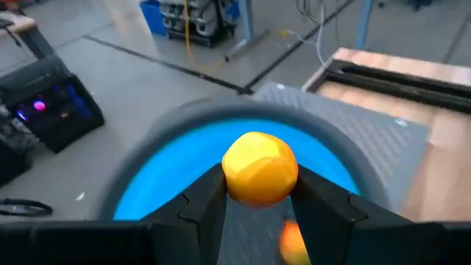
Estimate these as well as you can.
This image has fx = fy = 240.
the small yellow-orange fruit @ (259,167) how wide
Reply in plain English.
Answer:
2.8 cm, roughly.
